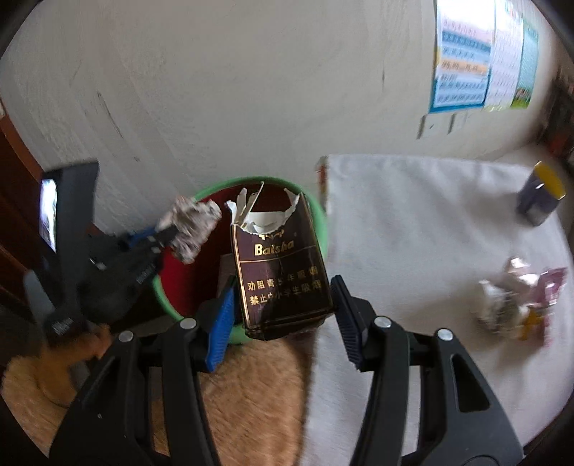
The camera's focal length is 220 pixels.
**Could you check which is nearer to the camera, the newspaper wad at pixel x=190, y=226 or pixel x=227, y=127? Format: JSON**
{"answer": "newspaper wad at pixel x=190, y=226"}

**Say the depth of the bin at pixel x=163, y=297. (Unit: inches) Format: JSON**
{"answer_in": 9.4}

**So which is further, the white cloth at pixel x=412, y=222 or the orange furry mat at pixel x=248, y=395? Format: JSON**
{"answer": "white cloth"}

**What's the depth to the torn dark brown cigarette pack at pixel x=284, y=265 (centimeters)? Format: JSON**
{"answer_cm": 13.0}

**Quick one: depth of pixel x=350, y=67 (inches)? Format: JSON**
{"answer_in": 14.5}

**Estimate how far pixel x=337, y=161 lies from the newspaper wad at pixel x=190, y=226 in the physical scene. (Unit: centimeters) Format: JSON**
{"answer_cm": 25.1}

